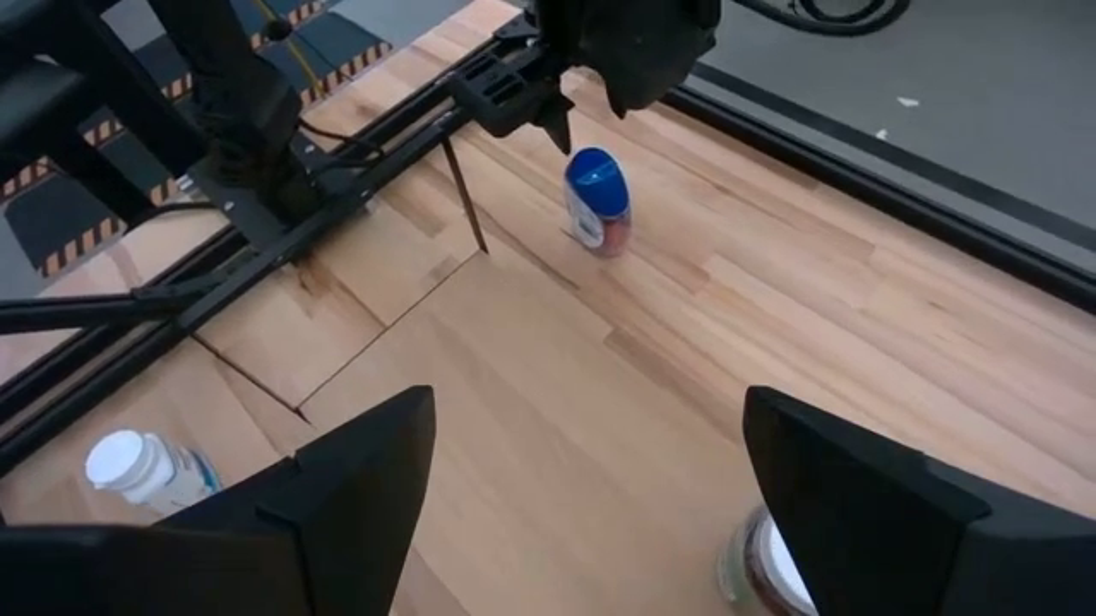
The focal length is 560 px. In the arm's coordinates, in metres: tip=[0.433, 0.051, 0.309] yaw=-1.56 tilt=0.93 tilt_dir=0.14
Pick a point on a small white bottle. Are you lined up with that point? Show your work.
Small white bottle: at (139, 467)
Going straight down, the gripper lands at: (641, 580)
Gap right in the image: about -0.337 m
Gap up in the image: about 0.072 m
Image right, in the arm's axes = (cos(yaw), sin(yaw)) = (cos(-1.56), sin(-1.56)) = (0.011, -1.000)
Image up, in the arm's axes = (-sin(yaw), cos(yaw)) = (1.000, 0.011)
Move = gap right * image right + gap up * image up = -0.337 * (0.011, -1.000) + 0.072 * (1.000, 0.011) = (0.068, 0.338) m
Target = tip + move = (0.433, 0.051) + (0.068, 0.338) = (0.501, 0.389) m
Length of the move = sqrt(0.068^2 + 0.338^2) = 0.345 m
Lined up (within 0.02 m)? 0.345 >= 0.02, so no
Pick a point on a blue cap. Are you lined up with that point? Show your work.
Blue cap: at (595, 178)
Going straight down, the gripper lands at: (641, 580)
Gap right in the image: about -0.009 m
Gap up in the image: about 0.292 m
Image right, in the arm's axes = (cos(yaw), sin(yaw)) = (cos(-1.56), sin(-1.56)) = (0.011, -1.000)
Image up, in the arm's axes = (-sin(yaw), cos(yaw)) = (1.000, 0.011)
Move = gap right * image right + gap up * image up = -0.009 * (0.011, -1.000) + 0.292 * (1.000, 0.011) = (0.292, 0.012) m
Target = tip + move = (0.433, 0.051) + (0.292, 0.012) = (0.725, 0.063) m
Length of the move = sqrt(0.292^2 + 0.012^2) = 0.292 m
Lined up (within 0.02 m)? 0.292 >= 0.02, so no
